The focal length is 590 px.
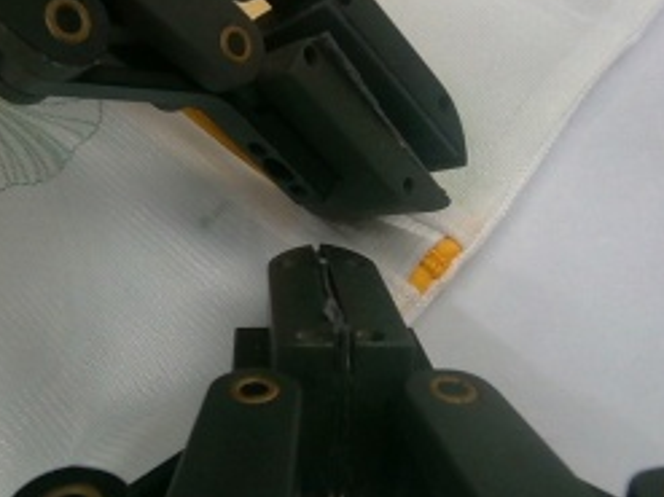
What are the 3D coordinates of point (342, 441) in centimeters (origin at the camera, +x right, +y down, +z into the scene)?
(0.1, 2.3, 6.9)

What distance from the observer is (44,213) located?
0.12 m

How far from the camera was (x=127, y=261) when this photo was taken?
117 millimetres

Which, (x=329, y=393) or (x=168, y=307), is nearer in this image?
(x=329, y=393)

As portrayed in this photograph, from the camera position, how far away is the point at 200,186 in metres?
0.12

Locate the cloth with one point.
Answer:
(106,275)

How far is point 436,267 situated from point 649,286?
0.137 feet

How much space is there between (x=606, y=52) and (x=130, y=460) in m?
0.14

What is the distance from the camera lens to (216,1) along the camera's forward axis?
71 mm

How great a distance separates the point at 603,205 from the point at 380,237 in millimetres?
48

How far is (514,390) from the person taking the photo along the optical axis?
11.3cm

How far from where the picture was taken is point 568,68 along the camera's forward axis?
142 mm

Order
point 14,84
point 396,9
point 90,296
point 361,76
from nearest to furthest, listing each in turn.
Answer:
point 14,84
point 361,76
point 90,296
point 396,9

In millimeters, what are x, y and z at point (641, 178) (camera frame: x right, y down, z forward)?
(65, -15, 132)

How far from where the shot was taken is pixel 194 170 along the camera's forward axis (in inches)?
4.97

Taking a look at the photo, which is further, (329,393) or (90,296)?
(90,296)

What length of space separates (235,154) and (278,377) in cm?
7.4

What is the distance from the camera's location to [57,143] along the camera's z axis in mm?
127
